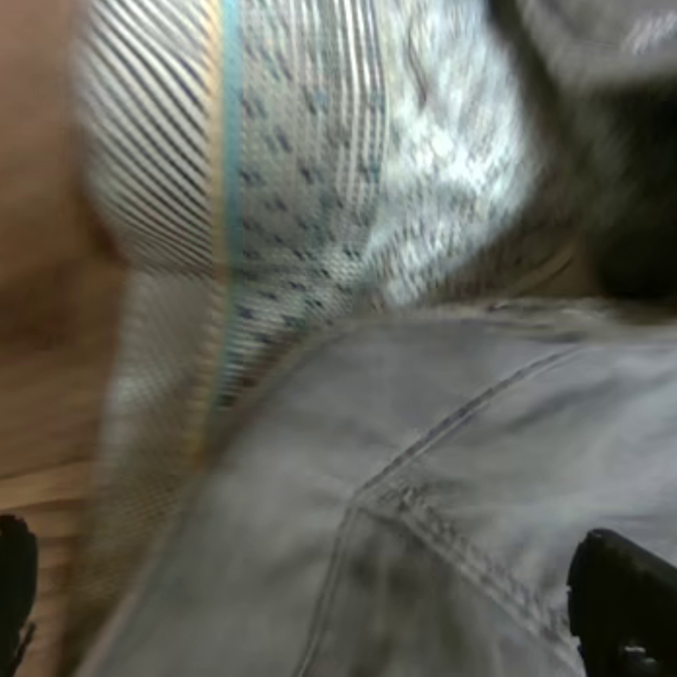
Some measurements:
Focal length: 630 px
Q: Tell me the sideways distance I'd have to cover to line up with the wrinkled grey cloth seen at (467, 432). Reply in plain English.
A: To line the gripper up with the wrinkled grey cloth seen at (467, 432), it needs to move 3.6 cm right.
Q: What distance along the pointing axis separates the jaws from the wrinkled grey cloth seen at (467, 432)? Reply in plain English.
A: Looking down the gripper's axis, the fingertips are behind the wrinkled grey cloth seen at (467, 432) by 4.6 cm.
